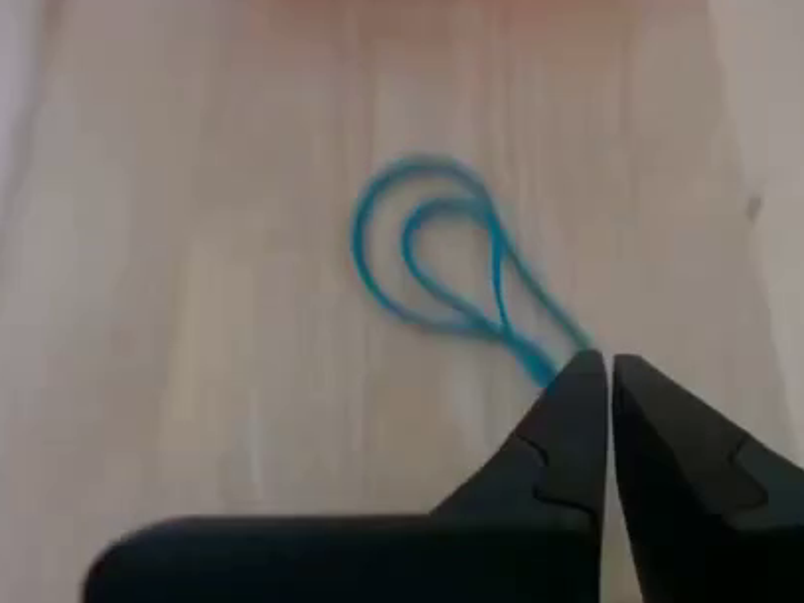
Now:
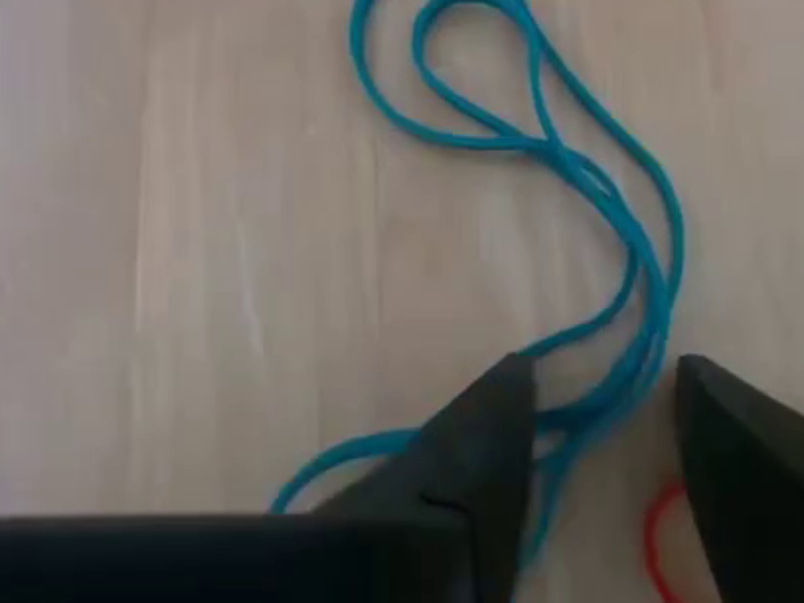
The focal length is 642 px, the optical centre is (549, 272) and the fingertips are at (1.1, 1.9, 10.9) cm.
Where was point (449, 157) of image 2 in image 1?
[424, 335]
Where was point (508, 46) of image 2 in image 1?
[476, 246]
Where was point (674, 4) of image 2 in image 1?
[610, 219]
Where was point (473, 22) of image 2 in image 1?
[450, 227]
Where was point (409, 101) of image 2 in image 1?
[396, 287]
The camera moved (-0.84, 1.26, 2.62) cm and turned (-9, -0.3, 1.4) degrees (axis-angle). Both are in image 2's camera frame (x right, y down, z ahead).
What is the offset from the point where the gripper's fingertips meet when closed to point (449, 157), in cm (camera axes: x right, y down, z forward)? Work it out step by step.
Match in image 1: (424, 335)
Lens distortion: small
Without the rotation = (424, 335) rotated by (9, 0.3, -1.4) degrees = (428, 237)
Parallax in y = 237 − 157 = 80 px
Pixels from centre = 237 − 272 = -35 px
Depth = (focal length × move down − pixels from centre × move ahead) ÷ parallax = (642 × 1.26 − (-35) × 2.62) ÷ 80 = (808.92 − (-91.7)) ÷ 80 = 900.62 ÷ 80 = 11.3 cm
Right of the camera = (x − centre x) × depth ÷ focal length = (449 − 549) × 11.3 ÷ 642 = -1.8 cm
Down from the camera = (y − centre y) × depth ÷ focal length = (157 − 272) × 11.3 ÷ 642 = -2.0 cm
Offset = (right, down, depth) − fingertips = (-1.8, -2.0, 11.3) − (1.1, 1.9, 10.9) = (-2.9, -3.9, 0.4) cm
If I closed now, would that point be between the fingertips? no
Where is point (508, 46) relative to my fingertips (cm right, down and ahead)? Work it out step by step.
Match in image 1: (476, 246)
Lens distortion: small
Without the rotation = (476, 246) rotated by (9, 0.3, -1.4) degrees = (476, 145)
Parallax in y = 145 − 46 = 99 px
Pixels from centre = 145 − 272 = -127 px
Depth = (focal length × move down − pixels from centre × move ahead) ÷ parallax = (642 × 1.26 − (-127) × 2.62) ÷ 99 = (808.92 − (-332.74)) ÷ 99 = 1141.66 ÷ 99 = 11.5 cm
Right of the camera = (x − centre x) × depth ÷ focal length = (508 − 549) × 11.5 ÷ 642 = -0.7 cm
Down from the camera = (y − centre y) × depth ÷ focal length = (46 − 272) × 11.5 ÷ 642 = -4.0 cm
Offset = (right, down, depth) − fingertips = (-0.7, -4.0, 11.5) − (1.1, 1.9, 10.9) = (-1.8, -5.9, 0.6) cm
If I closed now, would that point be between the fingertips? no
